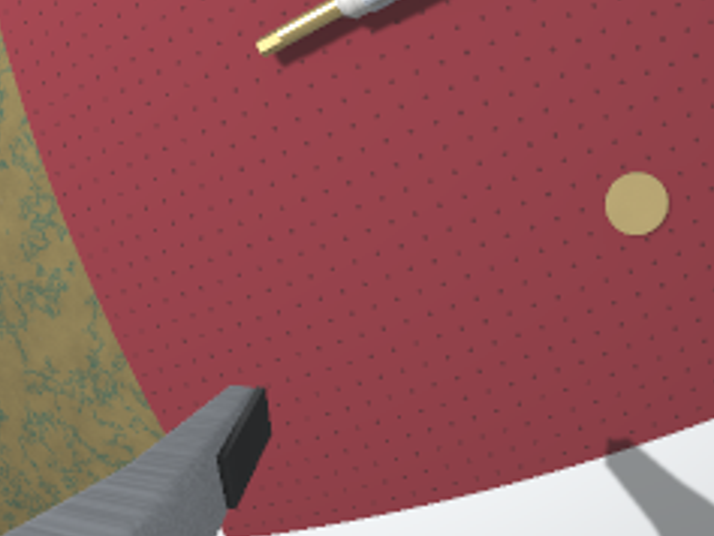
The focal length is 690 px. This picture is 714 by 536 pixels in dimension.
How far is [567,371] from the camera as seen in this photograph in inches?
10.86

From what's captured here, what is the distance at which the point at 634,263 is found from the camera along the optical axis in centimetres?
25.6

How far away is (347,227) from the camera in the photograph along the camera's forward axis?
0.278 m

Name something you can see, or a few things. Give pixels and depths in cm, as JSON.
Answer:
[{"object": "coin", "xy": [637, 203], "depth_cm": 24.6}]

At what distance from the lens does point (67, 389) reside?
122.0 centimetres
